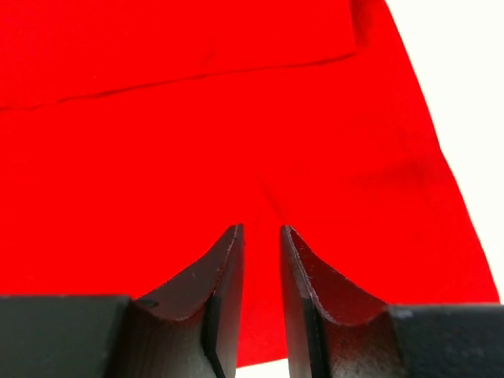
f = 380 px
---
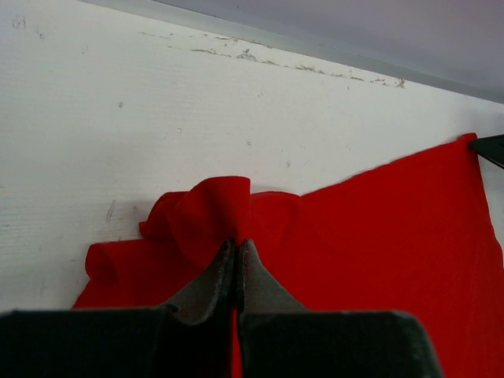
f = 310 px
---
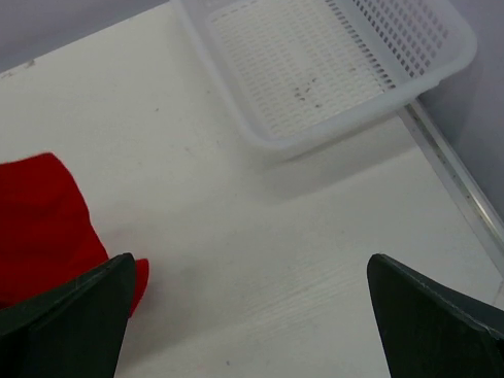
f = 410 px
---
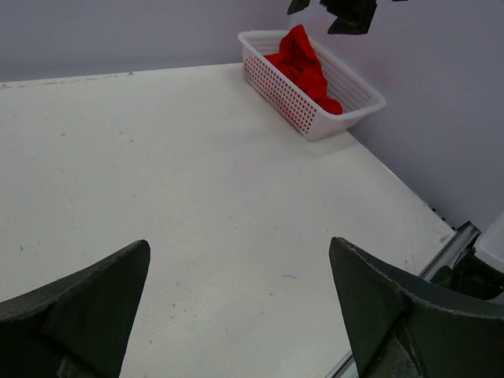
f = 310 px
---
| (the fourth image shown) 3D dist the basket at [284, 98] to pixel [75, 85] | 44 cm |
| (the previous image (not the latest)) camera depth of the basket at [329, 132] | 41 cm |
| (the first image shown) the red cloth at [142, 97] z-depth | 23 cm |
